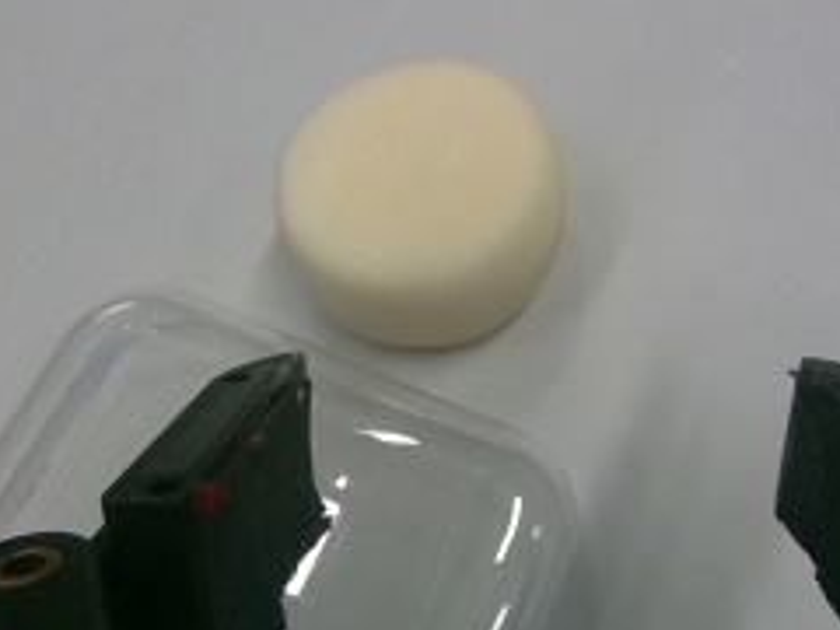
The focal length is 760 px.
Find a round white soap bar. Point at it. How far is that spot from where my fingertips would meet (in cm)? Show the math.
Where the fingertips would meet: at (544, 435), depth: about 11.4 cm
Round white soap bar: at (421, 197), depth: about 16.2 cm
Ahead = object depth - fingertip depth = 16.2 - 11.4 = 4.8 cm
Right of the fingertips: about -2.2 cm
Down from the fingertips: about -4.8 cm
Distance = sqrt(ahead^2 + right^2 + down^2) = sqrt(4.8^2 + (-2.2)^2 + (-4.8)^2) = 7.1 cm
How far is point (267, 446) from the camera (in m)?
0.08
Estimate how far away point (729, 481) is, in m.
0.17
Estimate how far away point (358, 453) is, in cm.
18.4
